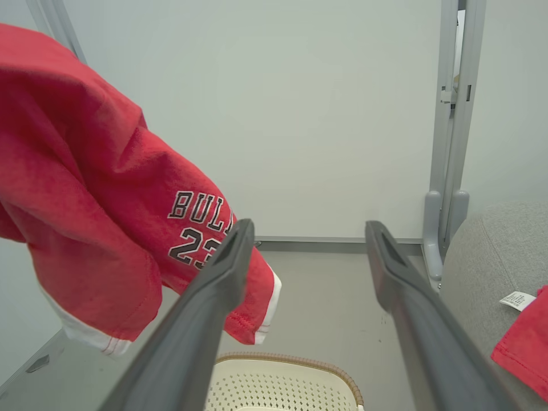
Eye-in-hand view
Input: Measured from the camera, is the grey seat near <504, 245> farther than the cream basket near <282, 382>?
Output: Nope
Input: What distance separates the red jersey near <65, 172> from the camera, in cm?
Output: 15.3 centimetres or so.
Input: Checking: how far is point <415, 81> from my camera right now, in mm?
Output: Roughly 614 millimetres.
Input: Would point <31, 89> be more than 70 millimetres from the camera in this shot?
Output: Yep
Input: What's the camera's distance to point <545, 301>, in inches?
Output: Depth: 10.3 inches.
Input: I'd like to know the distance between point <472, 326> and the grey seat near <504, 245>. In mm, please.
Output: Just about 123 millimetres.
